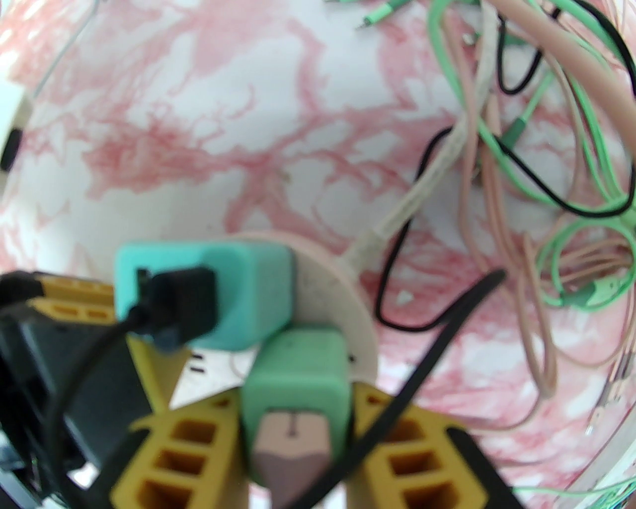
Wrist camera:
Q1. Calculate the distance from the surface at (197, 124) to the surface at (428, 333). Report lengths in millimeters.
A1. 145 millimeters.

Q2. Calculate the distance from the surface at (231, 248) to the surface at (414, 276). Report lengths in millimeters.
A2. 89 millimeters.

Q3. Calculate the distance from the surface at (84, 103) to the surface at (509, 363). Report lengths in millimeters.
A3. 286 millimeters.

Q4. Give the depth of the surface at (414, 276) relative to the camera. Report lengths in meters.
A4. 0.134 meters.

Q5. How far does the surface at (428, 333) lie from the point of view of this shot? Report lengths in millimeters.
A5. 135 millimeters.

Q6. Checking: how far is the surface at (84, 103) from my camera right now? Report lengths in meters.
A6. 0.165 meters.

